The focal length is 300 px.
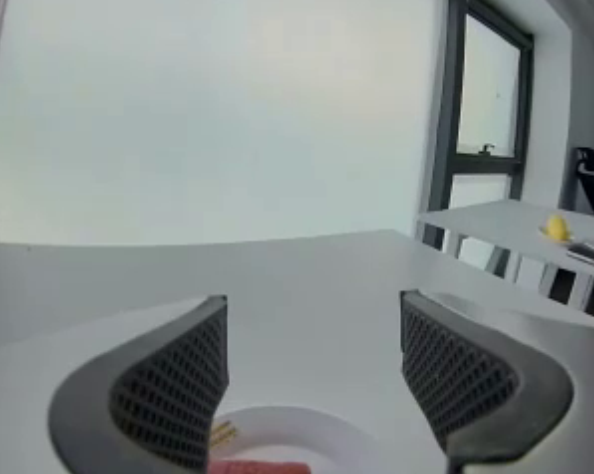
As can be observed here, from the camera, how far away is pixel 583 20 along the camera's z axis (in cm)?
117.4

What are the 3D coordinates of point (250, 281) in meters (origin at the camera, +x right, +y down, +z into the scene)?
(-0.064, 0.063, 0.426)

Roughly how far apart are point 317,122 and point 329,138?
0.07m

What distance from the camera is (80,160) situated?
26.06 inches

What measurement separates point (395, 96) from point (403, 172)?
0.32 m

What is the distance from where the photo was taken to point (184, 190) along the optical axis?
0.81 meters

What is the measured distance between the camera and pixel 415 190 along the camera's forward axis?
50.14 inches

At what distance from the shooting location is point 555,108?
4.259 ft

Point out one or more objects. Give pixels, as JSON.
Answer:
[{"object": "plate", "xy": [363, 455]}]

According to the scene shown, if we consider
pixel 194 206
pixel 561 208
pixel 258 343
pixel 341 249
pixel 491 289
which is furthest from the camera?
pixel 561 208

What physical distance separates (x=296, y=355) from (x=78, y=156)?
71.3 centimetres

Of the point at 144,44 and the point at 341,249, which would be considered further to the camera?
the point at 144,44

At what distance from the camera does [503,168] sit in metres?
1.49

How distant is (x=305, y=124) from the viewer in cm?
91.0

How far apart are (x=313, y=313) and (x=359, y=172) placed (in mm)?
807

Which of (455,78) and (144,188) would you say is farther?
(455,78)

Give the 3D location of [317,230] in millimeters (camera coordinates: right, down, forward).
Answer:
(74, -23, 1086)

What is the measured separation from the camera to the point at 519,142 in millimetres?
1508
